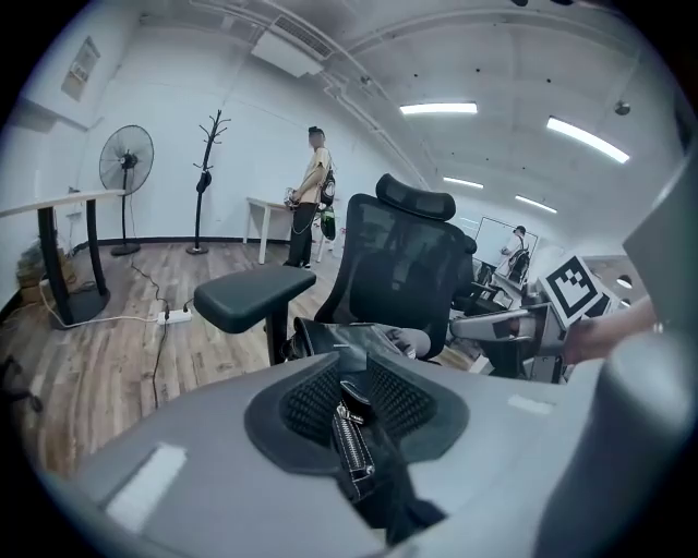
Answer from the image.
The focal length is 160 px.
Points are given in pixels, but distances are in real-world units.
Going straight from the spot at pixel (445, 358) to the spot at pixel (429, 310) covers 1.00 m.
The spot at pixel (466, 154) is farther from the camera than the spot at pixel (252, 185) by 1.42 m.
Of the spot at pixel (429, 310) and the spot at pixel (445, 358), the one with the larger depth is the spot at pixel (445, 358).
The depth gap between the spot at pixel (208, 269) and the farther spot at pixel (464, 205) is 3.16 m.
The camera depth at the spot at pixel (208, 181) is 1.44 m.
